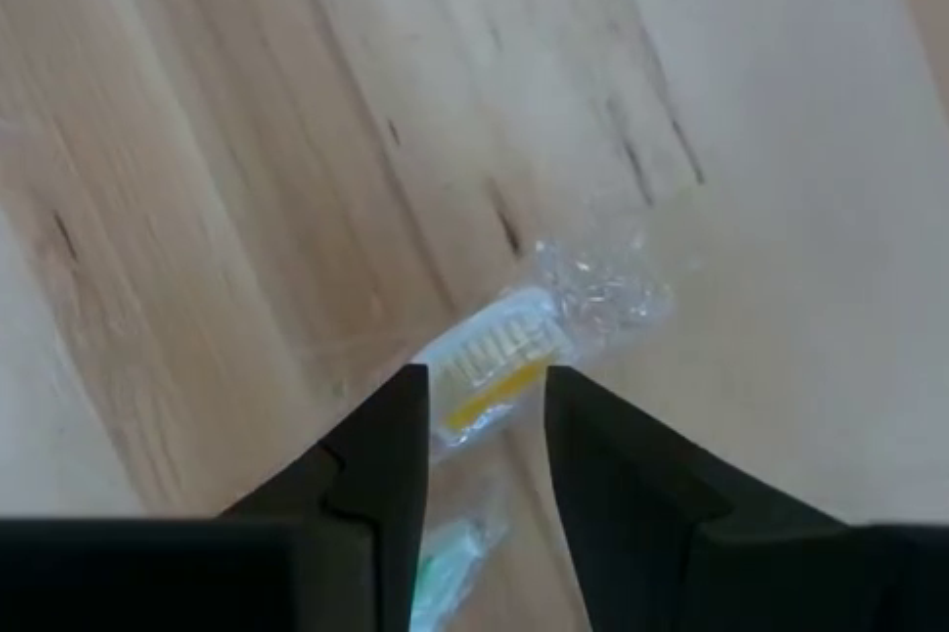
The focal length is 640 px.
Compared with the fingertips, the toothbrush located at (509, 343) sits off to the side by 0.005 m right.
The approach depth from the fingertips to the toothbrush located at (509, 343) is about 0.016 m.
